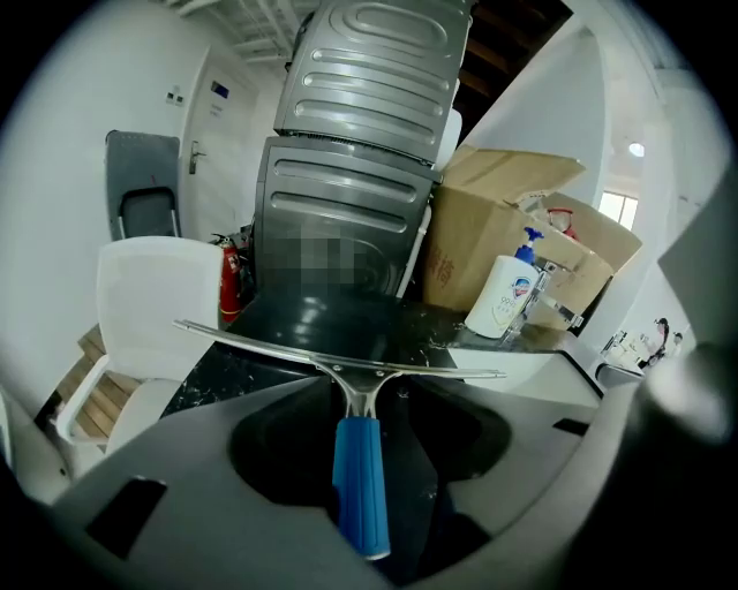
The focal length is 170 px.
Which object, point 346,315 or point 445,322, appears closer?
point 346,315

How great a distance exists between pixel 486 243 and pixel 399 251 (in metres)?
0.269

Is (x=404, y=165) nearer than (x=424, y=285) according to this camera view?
Yes

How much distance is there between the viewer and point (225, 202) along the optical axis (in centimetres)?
172.6

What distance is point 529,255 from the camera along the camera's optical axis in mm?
226

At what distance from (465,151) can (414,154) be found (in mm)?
388

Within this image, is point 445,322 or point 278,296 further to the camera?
point 445,322

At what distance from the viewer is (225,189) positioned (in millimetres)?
1637

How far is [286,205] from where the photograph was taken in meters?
0.467

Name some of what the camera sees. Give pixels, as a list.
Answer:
- squeegee (360,485)

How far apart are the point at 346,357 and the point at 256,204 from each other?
0.567 metres

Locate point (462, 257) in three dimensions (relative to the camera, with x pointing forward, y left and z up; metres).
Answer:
(0.422, -0.247, 0.096)

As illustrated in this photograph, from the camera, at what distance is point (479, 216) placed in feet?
1.170

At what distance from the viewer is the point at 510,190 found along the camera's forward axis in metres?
0.292

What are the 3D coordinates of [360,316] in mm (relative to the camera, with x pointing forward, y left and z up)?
(214, 11, -28)

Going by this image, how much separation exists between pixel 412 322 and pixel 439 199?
1.582 feet

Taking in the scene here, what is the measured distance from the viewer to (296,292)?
27.7 centimetres

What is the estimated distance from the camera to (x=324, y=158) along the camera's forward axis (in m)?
0.407
